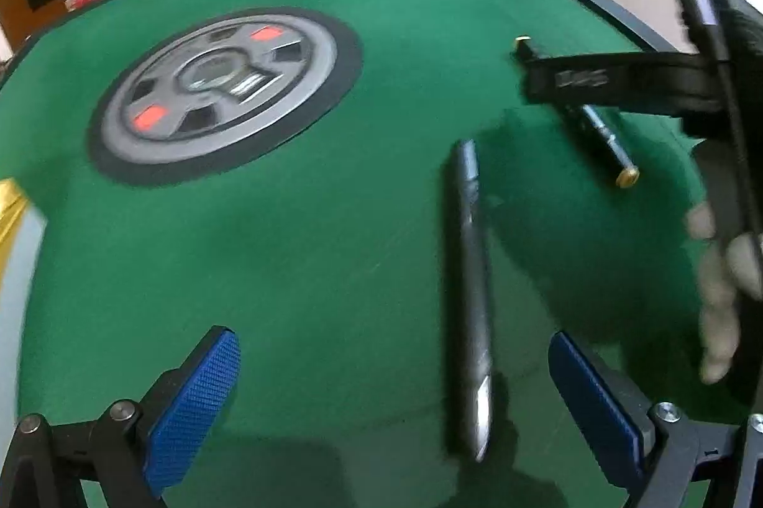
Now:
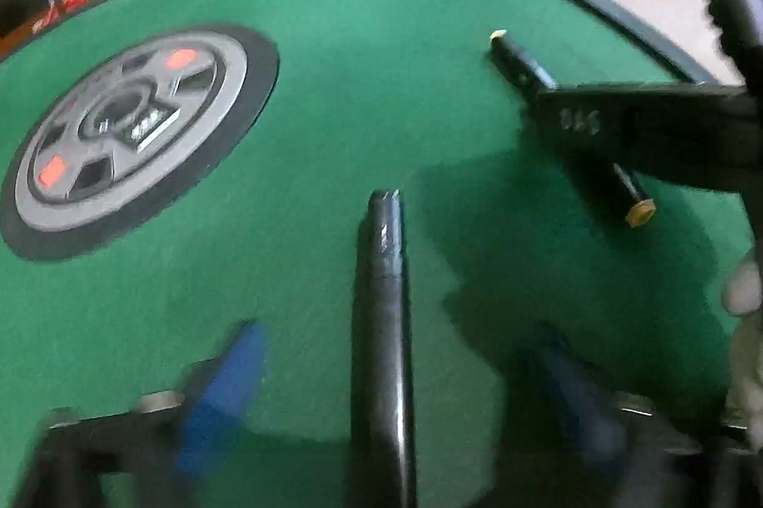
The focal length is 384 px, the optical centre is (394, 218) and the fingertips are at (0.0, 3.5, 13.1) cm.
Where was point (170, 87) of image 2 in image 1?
[265, 56]
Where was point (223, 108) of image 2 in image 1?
[320, 78]
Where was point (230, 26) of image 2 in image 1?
[306, 11]
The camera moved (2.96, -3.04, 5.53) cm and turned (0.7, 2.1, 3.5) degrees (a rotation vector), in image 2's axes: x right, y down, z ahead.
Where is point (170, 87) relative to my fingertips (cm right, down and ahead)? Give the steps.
Same point in image 1: (265, 56)
Lens distortion: too large to triangulate
Estimated depth ≈ 21.5 cm
Right of the camera ≈ -15.0 cm
Down from the camera ≈ -8.8 cm
From the fingertips = (right, down, depth) − fingertips = (-15.0, -8.8, 21.5) − (0.0, 3.5, 13.1) = (-15.0, -12.3, 8.4) cm
Between the fingers? no
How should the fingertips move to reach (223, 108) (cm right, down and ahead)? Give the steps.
Same point in image 1: (320, 78)
Lens distortion: too large to triangulate
Estimated depth ≈ 19.7 cm
Right of the camera ≈ -9.7 cm
Down from the camera ≈ -6.3 cm
From the fingertips = (right, down, depth) − fingertips = (-9.7, -6.3, 19.7) − (0.0, 3.5, 13.1) = (-9.7, -9.8, 6.6) cm
Between the fingers? no
